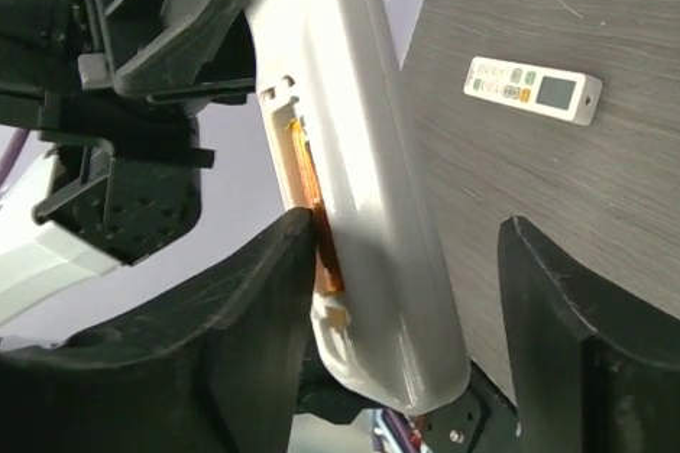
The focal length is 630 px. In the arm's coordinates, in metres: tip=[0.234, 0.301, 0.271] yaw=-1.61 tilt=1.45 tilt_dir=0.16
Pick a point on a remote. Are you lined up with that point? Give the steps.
Remote: pixel (549, 93)
Where the gripper would land if lowered vertically: (405, 224)
Error right in the picture ≈ -0.168 m (measured parallel to the ground, though from here the point appears right of the landing spot)
Error up in the picture ≈ 0.200 m
Picture right, in the arm's axes = (cos(yaw), sin(yaw)) = (cos(-1.61), sin(-1.61)) = (-0.039, -0.999)
Picture up, in the arm's axes = (-sin(yaw), cos(yaw)) = (0.999, -0.039)
Move = error right · picture right + error up · picture up = -0.168 · (-0.039, -0.999) + 0.200 · (0.999, -0.039) = (0.206, 0.160) m
Goal = tip + move = (0.234, 0.301) + (0.206, 0.160) = (0.440, 0.461) m
Length of the move = √(0.206² + 0.160²) = 0.261 m
Lined up (within 0.02 m)? 0.261 ≥ 0.02, so no
